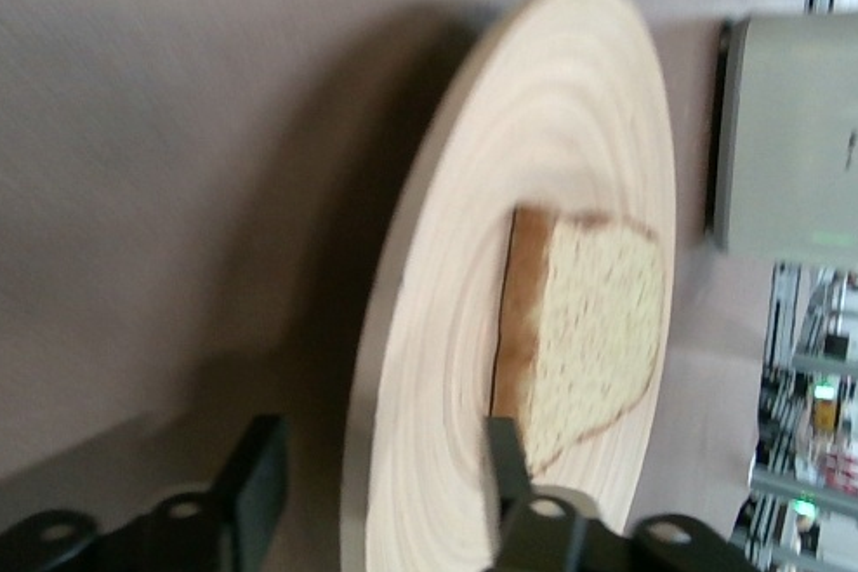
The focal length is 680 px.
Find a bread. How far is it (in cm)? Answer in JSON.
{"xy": [580, 324], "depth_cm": 31.5}
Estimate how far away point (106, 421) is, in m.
0.154
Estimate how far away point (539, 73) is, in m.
0.259
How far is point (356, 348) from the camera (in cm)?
22.9
